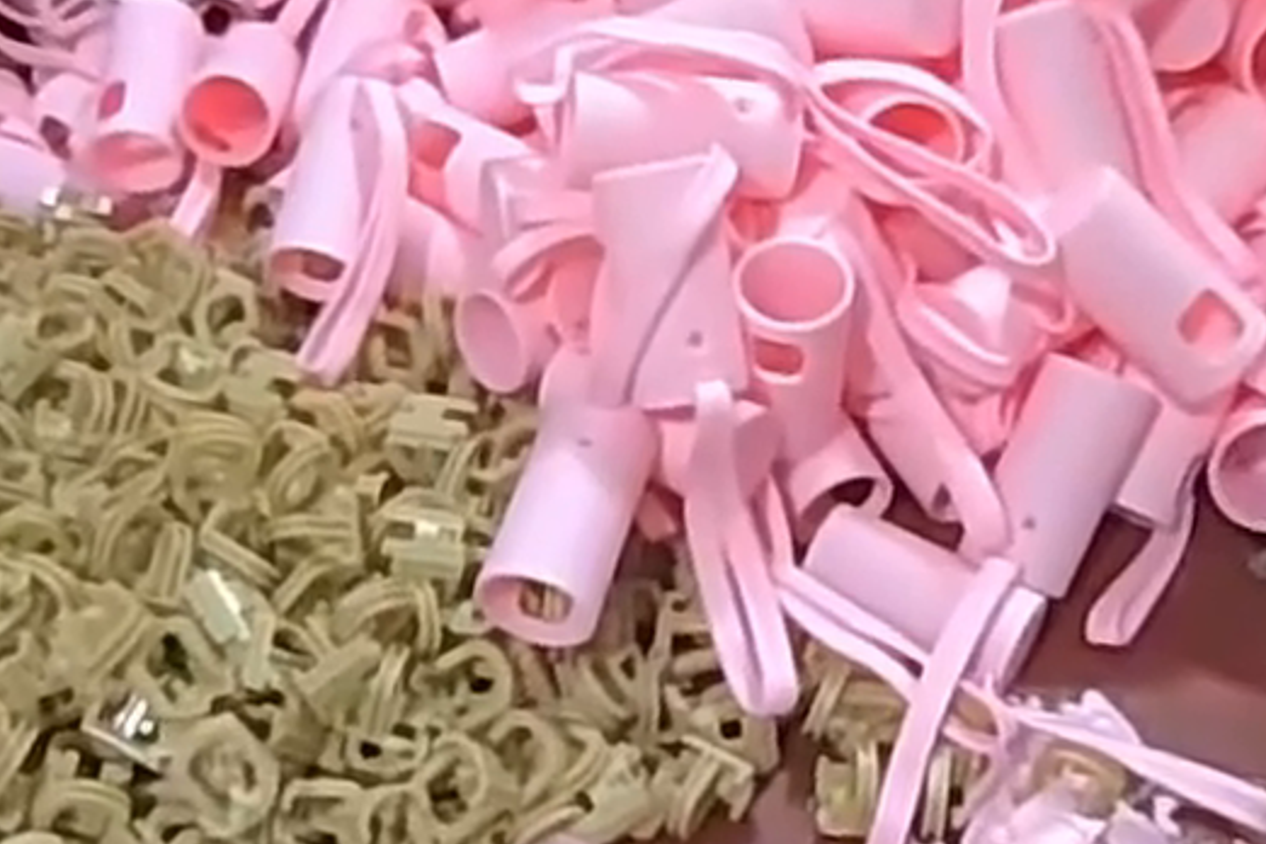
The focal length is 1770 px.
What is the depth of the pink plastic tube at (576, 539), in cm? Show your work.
Edge pixels: (605, 405), (524, 643)
Actual size ≈ 6.6 cm
Size in pixels = √((605 − 524)² + (643 − 405)²) = 251 px
Distance from the camera = focal length × actual size ÷ size in pixels = 1770 × 6.6 ÷ 251 = 46.5 cm
